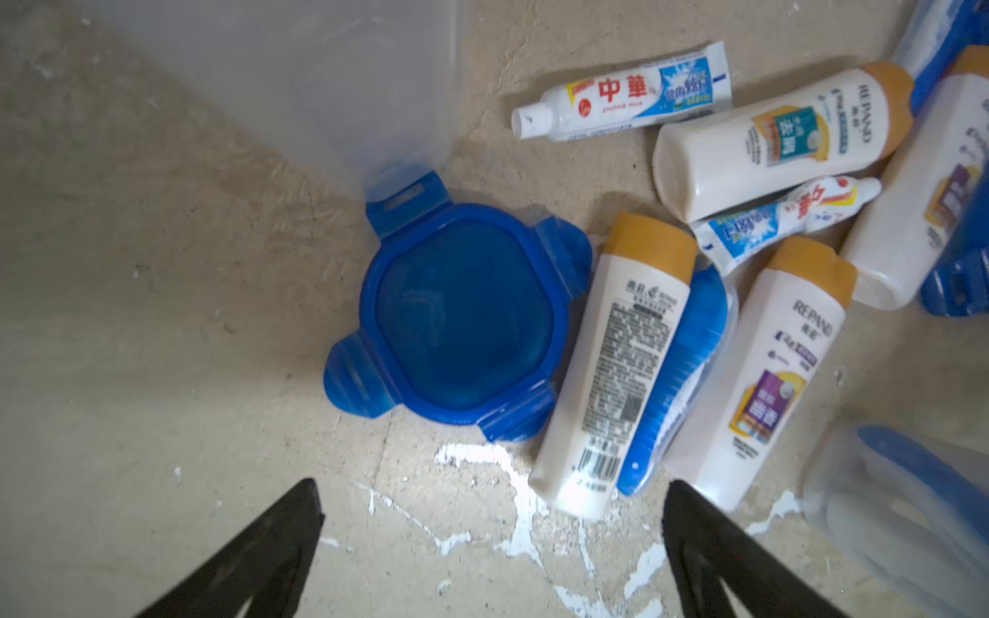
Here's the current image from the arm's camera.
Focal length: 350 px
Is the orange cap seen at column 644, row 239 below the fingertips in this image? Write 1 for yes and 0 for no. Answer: 0.
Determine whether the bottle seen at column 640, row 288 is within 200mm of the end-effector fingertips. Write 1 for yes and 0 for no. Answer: 1
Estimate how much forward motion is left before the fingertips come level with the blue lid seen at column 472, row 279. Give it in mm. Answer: ~73mm.
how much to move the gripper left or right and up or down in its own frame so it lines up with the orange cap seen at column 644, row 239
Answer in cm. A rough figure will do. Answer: Right by 6cm, up by 5cm.
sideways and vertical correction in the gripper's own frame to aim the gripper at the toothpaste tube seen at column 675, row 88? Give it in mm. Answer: Right by 81mm, up by 99mm.
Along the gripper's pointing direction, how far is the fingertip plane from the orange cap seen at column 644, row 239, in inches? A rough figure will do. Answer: ~3in.
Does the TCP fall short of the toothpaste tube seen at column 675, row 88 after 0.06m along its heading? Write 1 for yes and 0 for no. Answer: 1
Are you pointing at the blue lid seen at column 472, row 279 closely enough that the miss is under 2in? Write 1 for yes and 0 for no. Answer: 1
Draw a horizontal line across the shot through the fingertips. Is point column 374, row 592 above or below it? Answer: Below.
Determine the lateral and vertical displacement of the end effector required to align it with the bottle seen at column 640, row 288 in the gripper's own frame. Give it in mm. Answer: Right by 61mm, up by 30mm.
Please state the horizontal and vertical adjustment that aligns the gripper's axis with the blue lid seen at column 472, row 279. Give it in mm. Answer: Left by 8mm, up by 31mm.
